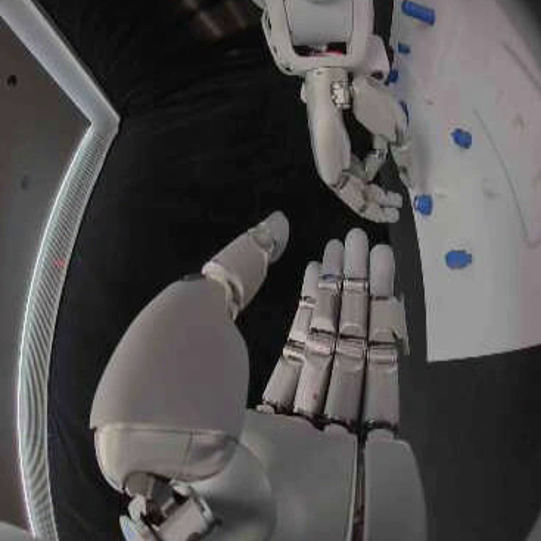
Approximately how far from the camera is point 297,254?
65.6cm

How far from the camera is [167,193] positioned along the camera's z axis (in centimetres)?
86.6

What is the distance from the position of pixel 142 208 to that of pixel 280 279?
30.61 inches

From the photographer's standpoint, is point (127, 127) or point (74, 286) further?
point (127, 127)

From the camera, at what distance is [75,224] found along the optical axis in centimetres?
99.5

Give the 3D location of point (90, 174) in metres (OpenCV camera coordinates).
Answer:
(-1.351, -0.643, 1.097)

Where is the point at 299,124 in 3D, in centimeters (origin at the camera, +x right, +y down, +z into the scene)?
(13.9, -52.6, 82.5)

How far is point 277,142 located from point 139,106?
1291 millimetres

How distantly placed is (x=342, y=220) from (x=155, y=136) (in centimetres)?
117.1

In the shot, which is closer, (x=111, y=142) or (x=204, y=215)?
(x=204, y=215)

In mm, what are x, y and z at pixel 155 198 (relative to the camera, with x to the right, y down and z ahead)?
(-562, -302, 879)

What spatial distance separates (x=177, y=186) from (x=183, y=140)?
26.8 cm

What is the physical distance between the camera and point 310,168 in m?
0.744

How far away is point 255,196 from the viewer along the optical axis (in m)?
0.753

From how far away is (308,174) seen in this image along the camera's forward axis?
29.03 inches

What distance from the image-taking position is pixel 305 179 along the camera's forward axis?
73.3 centimetres

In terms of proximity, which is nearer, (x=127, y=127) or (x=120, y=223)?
(x=120, y=223)

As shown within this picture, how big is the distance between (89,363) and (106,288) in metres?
0.337

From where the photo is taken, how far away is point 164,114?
110.3 cm

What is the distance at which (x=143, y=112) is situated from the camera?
3.974 ft

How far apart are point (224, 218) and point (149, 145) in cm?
79.9
